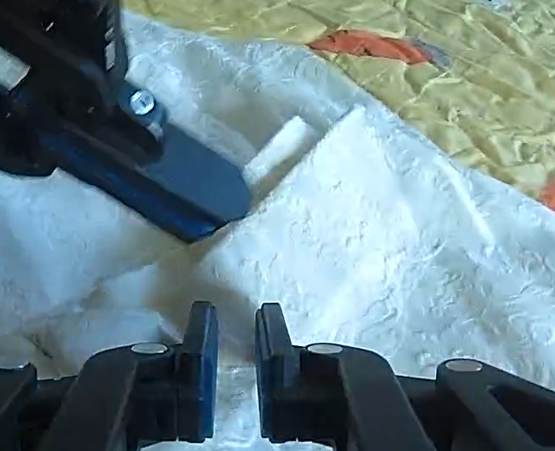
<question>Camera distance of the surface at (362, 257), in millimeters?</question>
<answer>Maybe 187 millimeters.</answer>
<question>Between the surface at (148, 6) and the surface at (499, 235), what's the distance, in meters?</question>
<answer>Straight line: 0.270 meters.</answer>
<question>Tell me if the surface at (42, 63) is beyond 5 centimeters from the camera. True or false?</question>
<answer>true</answer>
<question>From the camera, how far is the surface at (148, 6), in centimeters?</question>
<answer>I'd estimate 37.7 centimeters.</answer>
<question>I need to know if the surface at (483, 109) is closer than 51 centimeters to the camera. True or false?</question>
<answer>true</answer>
